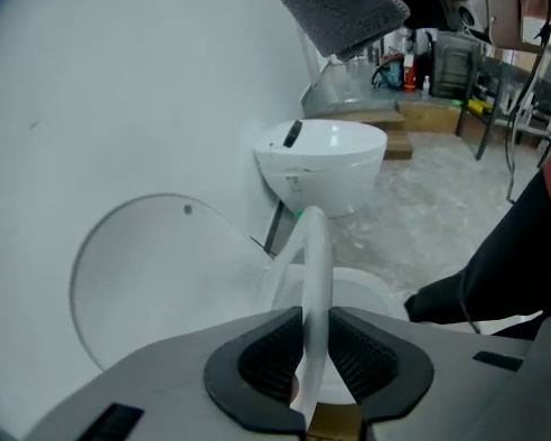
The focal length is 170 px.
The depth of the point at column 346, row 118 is 1.305 m.
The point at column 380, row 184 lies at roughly 0.991 m from the camera.
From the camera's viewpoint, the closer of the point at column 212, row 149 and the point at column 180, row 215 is the point at column 180, row 215.
